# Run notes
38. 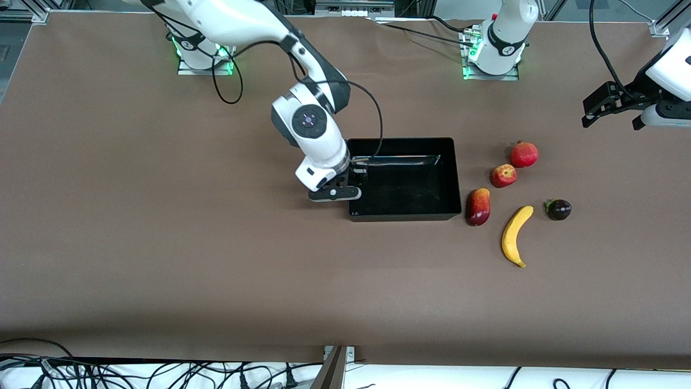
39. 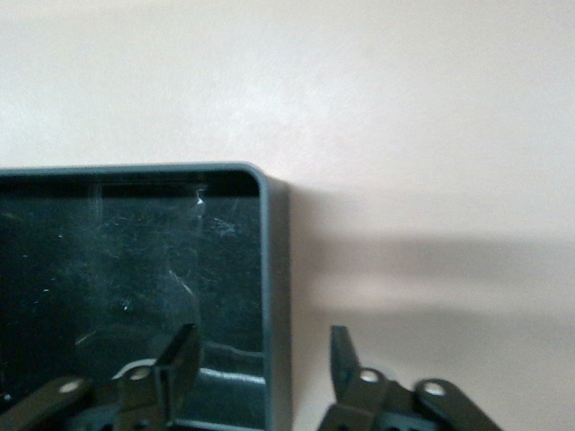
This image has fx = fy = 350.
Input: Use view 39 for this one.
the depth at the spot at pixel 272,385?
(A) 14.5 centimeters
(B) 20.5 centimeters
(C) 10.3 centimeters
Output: B
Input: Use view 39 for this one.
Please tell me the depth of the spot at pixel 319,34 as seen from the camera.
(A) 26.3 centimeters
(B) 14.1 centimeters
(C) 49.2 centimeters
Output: A
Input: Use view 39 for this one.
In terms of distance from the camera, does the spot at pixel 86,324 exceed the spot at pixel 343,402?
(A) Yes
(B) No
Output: A
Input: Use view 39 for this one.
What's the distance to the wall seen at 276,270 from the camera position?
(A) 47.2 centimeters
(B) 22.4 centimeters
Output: B
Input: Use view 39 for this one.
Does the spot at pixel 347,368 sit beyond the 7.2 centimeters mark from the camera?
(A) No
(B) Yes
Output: B
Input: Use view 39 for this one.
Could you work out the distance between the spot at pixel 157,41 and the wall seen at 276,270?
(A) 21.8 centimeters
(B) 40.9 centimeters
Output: A
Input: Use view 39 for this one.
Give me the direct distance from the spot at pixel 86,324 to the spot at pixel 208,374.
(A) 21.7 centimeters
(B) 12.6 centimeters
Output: B
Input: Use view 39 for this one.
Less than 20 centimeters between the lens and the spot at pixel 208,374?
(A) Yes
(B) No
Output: B
